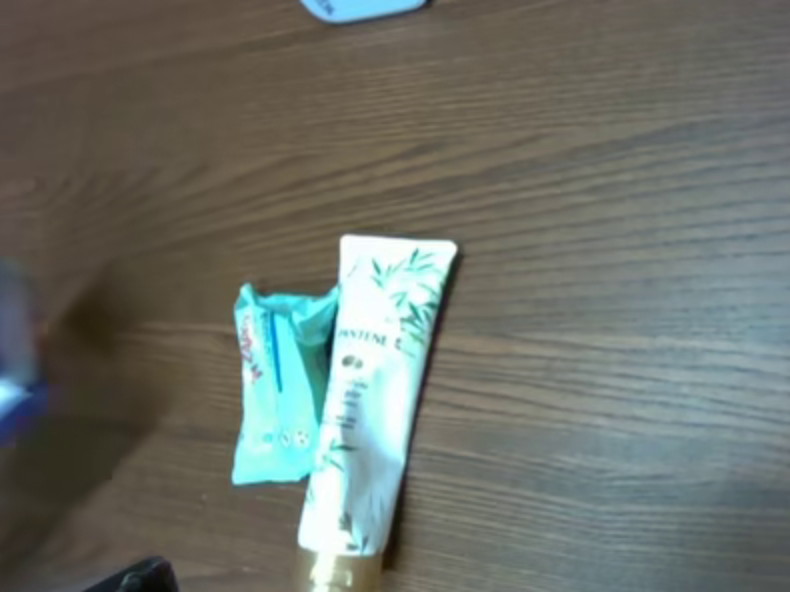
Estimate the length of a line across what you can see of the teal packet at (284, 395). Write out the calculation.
Actual size ≈ 11.6 cm
Edges: (283, 481), (286, 295)
Apparent size = √((286 − 283)² + (481 − 295)²) = 186 px
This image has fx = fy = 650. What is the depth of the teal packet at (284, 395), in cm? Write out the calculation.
Depth = focal length × actual size / apparent size = 650 × 11.6 / 186 = 40.5 cm
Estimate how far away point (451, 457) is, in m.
0.385
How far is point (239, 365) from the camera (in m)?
0.447
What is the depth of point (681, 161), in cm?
35.6
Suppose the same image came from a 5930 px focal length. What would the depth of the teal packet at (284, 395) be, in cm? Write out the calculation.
Depth = focal length × actual size / apparent size = 5930 × 11.6 / 186 = 369.8 cm
